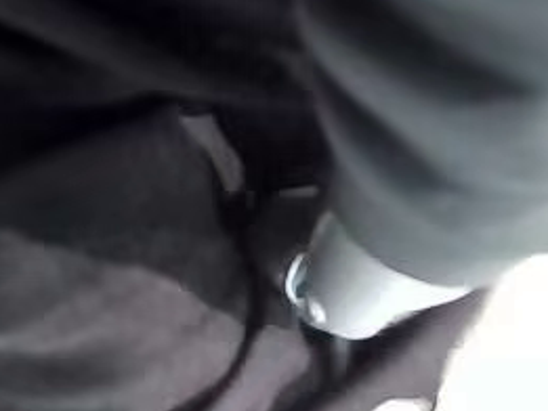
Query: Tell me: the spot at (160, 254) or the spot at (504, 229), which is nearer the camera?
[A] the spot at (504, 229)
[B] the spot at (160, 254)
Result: A
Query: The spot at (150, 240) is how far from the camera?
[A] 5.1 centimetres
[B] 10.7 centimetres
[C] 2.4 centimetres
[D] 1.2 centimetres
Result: B
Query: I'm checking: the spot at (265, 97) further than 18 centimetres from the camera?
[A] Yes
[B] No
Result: B
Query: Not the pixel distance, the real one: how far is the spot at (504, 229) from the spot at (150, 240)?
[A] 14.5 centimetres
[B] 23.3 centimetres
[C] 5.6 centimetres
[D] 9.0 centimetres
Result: C
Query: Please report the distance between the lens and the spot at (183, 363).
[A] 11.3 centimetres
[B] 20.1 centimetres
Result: A
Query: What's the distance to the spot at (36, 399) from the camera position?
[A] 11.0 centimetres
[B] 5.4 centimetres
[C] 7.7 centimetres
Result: A
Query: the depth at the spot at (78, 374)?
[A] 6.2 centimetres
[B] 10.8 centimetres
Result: B
